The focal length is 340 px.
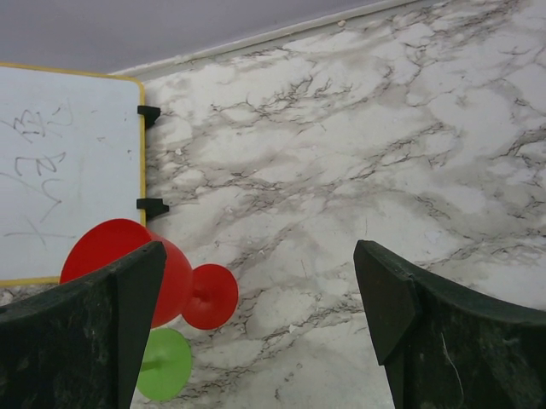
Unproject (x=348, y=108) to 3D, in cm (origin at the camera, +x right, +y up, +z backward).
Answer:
(9.5, 12.5, -42.9)

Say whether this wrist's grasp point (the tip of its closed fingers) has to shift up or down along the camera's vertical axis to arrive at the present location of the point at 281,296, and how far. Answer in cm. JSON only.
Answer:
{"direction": "down", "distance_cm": 8.1}

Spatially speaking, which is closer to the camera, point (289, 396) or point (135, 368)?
point (135, 368)

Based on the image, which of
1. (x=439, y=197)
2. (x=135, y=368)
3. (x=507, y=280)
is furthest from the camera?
(x=439, y=197)

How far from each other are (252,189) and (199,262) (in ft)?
0.363

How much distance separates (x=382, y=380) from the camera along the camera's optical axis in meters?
0.321

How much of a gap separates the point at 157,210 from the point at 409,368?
377mm

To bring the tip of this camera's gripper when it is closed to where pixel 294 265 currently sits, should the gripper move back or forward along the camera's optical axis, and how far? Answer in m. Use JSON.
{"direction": "forward", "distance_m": 0.229}

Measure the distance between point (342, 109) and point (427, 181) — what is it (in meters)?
0.140

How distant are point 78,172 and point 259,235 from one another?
23.8 centimetres

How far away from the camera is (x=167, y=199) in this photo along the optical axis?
1.471ft

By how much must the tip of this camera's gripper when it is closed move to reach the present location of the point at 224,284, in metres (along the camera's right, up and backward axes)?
(-0.051, -0.072, -0.238)

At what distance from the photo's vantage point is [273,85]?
47.0 centimetres

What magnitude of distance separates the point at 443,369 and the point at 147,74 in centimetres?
58.3

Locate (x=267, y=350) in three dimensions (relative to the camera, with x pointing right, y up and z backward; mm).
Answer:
(-8, -153, -355)

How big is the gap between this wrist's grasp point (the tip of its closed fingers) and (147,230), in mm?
131

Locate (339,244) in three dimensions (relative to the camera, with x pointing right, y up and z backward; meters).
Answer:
(0.073, -0.042, -0.374)

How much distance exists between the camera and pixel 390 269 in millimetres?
107

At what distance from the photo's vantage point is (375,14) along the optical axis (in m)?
0.469

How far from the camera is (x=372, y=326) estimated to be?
12.6 centimetres

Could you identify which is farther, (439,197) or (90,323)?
(439,197)

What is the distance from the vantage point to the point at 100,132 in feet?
1.457

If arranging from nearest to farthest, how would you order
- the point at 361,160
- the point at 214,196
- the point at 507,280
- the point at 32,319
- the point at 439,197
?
1. the point at 32,319
2. the point at 507,280
3. the point at 439,197
4. the point at 361,160
5. the point at 214,196

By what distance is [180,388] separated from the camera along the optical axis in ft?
1.183

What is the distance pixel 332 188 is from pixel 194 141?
0.208 metres

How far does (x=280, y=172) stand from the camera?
0.422 metres

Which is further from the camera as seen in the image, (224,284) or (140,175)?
(140,175)
